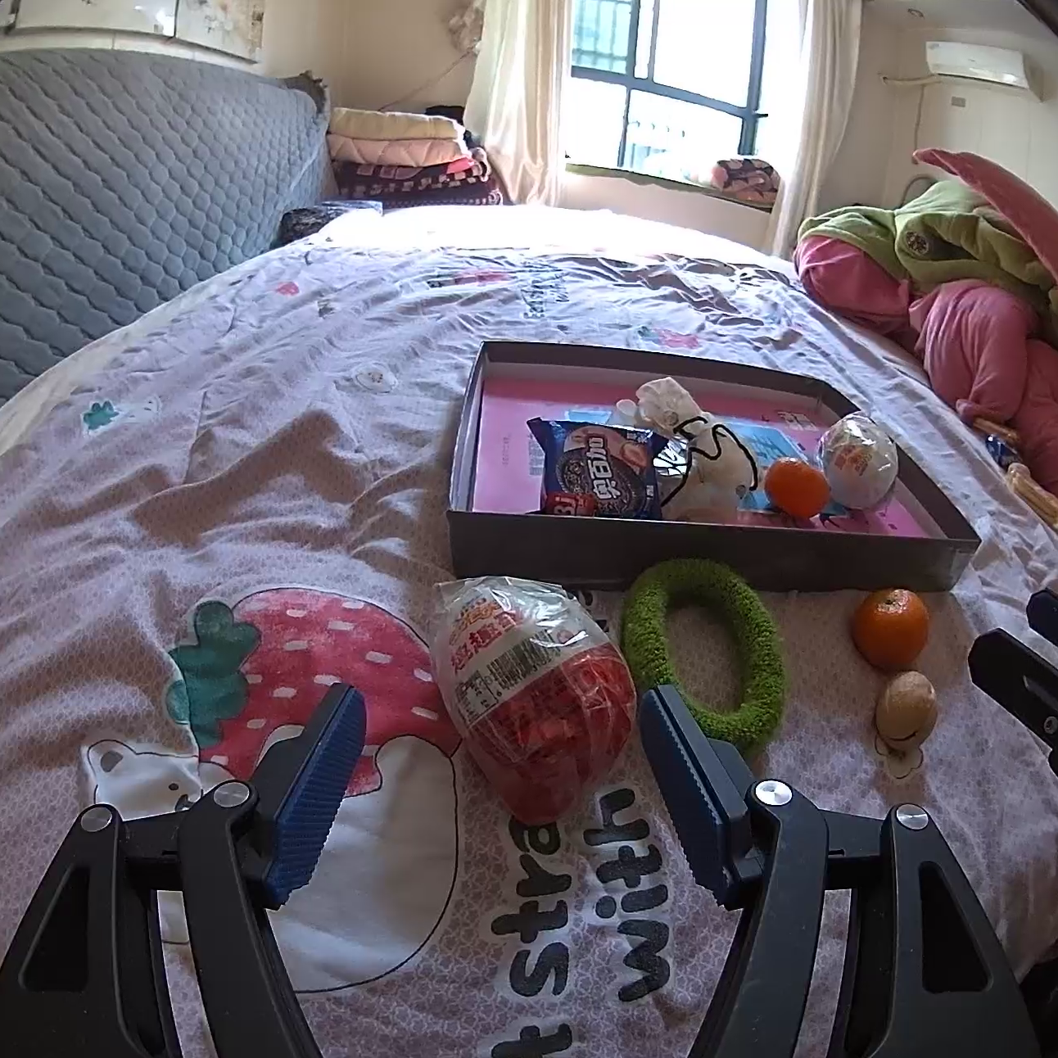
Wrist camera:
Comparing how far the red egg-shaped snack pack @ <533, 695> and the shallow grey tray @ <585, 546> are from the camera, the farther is the shallow grey tray.
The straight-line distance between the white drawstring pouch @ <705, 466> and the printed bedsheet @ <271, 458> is 234mm.
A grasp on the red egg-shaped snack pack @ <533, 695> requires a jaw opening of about 52mm.
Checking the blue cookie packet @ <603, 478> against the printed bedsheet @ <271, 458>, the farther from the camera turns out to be the printed bedsheet.
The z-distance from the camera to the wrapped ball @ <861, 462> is 231mm.
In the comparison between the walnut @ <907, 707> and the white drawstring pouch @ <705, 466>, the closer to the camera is the walnut.
